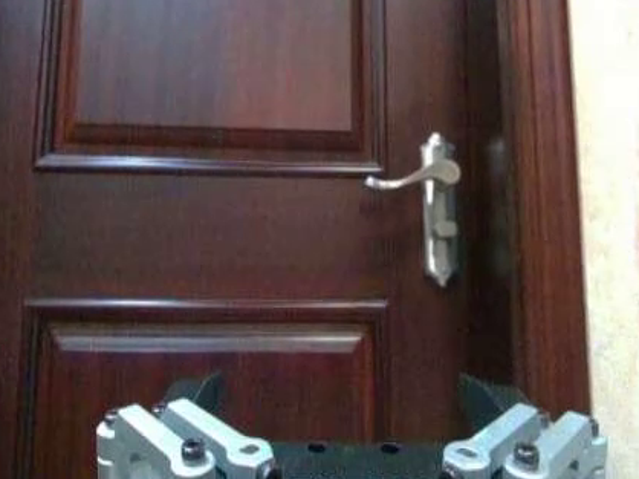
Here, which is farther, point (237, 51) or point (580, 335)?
point (237, 51)

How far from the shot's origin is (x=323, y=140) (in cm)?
65.4

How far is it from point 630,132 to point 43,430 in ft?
2.464

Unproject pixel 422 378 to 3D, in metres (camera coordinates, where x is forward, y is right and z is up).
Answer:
(0.640, 0.133, -0.134)

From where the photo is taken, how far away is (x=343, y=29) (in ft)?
2.210

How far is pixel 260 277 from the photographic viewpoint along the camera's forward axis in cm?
62.9

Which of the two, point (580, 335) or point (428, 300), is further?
point (428, 300)

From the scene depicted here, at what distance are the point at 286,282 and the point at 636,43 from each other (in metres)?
0.485

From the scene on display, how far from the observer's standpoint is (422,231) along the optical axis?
2.149ft

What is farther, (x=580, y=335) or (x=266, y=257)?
(x=266, y=257)

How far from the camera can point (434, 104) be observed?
26.54 inches

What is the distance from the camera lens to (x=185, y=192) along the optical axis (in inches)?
24.74

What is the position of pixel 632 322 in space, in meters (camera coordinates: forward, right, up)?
(0.567, 0.360, -0.071)

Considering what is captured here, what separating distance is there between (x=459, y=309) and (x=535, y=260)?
125mm

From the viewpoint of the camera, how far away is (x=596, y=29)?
595mm

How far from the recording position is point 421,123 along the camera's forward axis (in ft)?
2.199

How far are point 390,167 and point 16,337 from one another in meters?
0.493

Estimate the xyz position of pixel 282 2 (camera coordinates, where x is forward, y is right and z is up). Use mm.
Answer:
(669, -51, 243)

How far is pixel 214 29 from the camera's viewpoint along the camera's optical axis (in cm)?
65.4

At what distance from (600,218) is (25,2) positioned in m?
0.742

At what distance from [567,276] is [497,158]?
0.134 metres
